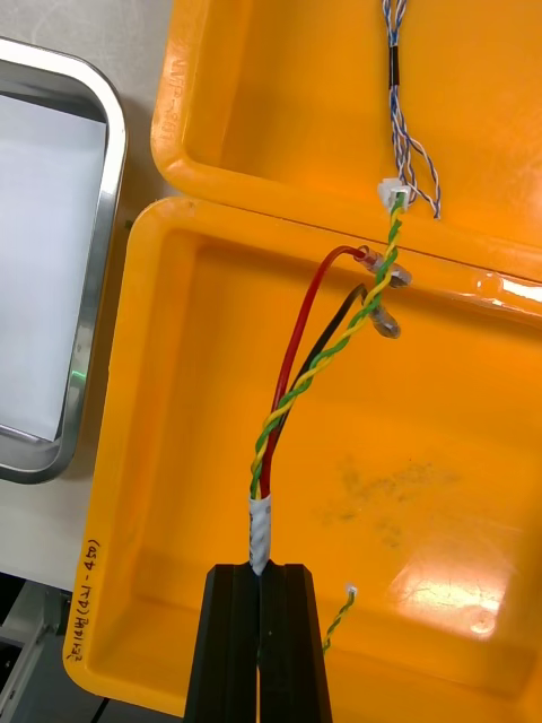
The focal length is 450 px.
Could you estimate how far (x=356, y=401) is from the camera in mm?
289

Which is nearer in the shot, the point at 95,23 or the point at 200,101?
the point at 200,101

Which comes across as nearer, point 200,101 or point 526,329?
point 200,101

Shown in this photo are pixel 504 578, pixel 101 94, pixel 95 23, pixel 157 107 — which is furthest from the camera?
pixel 504 578

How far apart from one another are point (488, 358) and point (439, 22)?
0.626 feet

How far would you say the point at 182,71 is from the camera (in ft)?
0.642

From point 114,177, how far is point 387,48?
6.56 inches

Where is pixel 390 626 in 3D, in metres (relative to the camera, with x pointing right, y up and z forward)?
(0.094, -0.195, 0.324)

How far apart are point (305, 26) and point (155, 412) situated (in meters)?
0.242

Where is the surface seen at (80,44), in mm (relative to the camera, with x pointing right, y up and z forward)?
(-106, 186, 258)

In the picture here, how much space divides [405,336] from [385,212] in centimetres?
9.7

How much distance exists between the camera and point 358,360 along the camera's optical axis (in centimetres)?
28.3

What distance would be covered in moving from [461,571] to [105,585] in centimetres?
23.8

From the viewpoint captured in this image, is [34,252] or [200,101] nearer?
[200,101]

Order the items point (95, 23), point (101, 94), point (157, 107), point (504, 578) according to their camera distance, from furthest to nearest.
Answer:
point (504, 578) > point (95, 23) > point (101, 94) > point (157, 107)

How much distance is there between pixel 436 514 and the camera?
301 millimetres

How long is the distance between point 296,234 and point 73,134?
0.162m

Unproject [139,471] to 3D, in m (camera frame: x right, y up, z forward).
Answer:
(-0.079, -0.072, 0.290)

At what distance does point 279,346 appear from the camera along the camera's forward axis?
0.285 metres

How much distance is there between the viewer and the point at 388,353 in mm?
280

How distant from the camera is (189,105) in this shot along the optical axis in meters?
0.199

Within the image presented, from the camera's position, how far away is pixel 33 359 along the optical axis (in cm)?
30.1

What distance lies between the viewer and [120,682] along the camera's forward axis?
27.7cm
